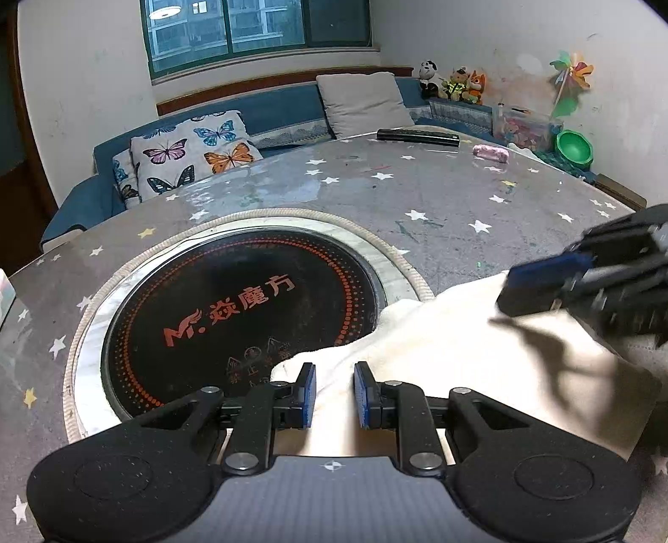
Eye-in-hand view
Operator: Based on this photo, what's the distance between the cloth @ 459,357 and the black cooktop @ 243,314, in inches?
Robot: 6.1 inches.
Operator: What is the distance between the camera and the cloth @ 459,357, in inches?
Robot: 6.1 inches.
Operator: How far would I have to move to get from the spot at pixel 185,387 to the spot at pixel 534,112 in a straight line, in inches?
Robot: 86.3 inches.
